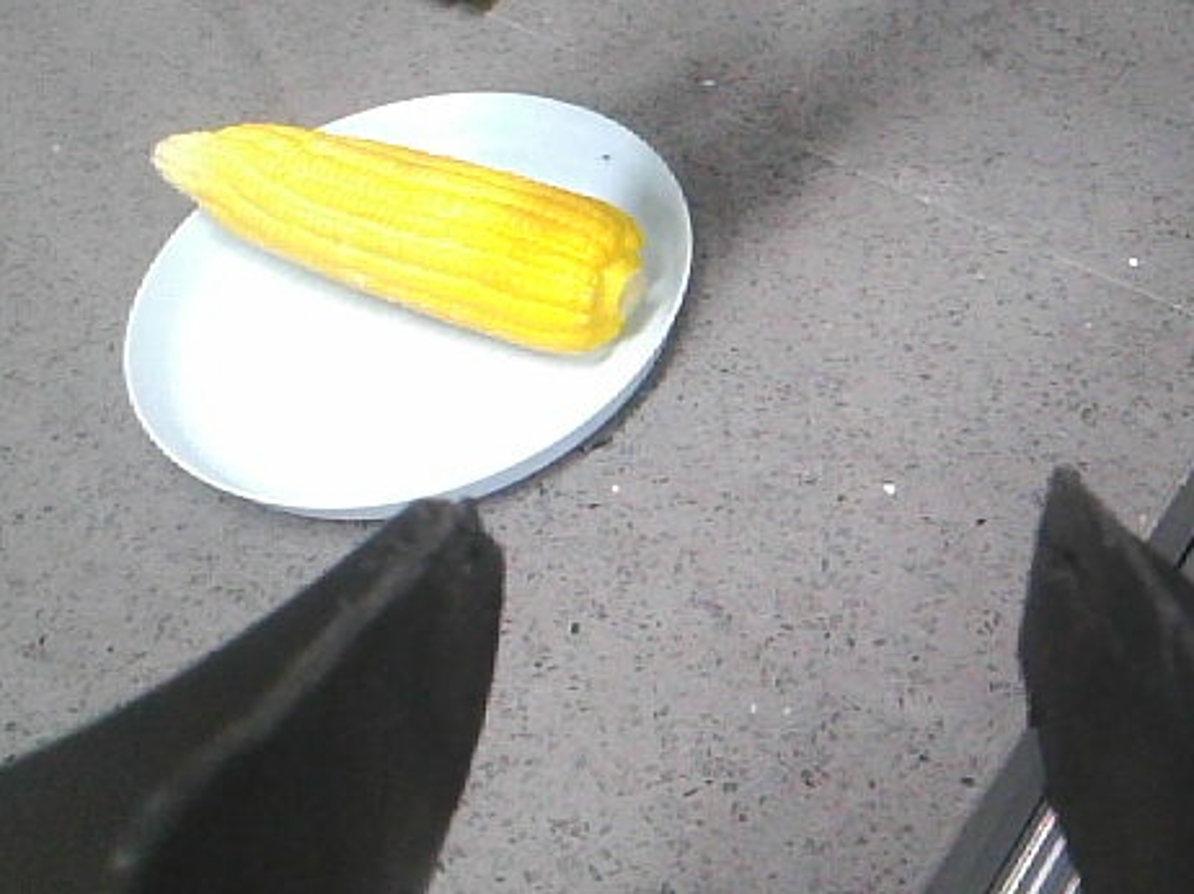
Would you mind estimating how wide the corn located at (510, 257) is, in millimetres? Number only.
48
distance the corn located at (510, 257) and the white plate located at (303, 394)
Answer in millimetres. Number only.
87
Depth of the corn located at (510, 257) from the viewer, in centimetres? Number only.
38.0
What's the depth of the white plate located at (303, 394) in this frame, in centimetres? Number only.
40.7
